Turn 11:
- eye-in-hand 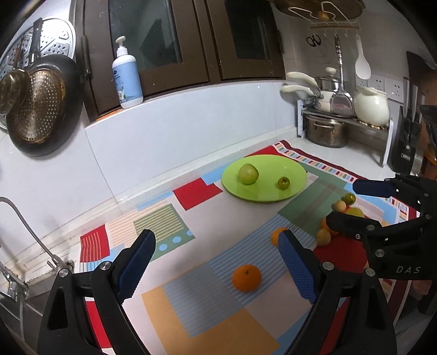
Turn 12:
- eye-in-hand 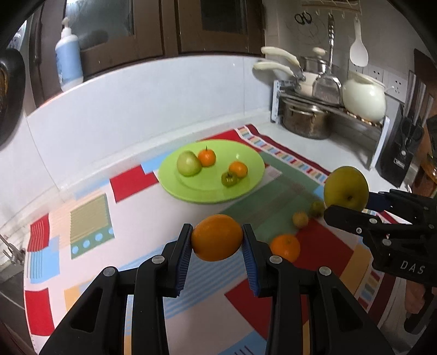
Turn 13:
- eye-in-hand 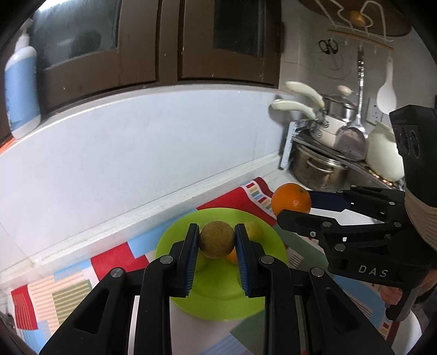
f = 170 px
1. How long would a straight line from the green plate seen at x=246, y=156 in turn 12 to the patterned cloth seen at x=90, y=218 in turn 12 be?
~37 cm.
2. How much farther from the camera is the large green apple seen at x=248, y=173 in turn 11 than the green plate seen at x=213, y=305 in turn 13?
20 cm.
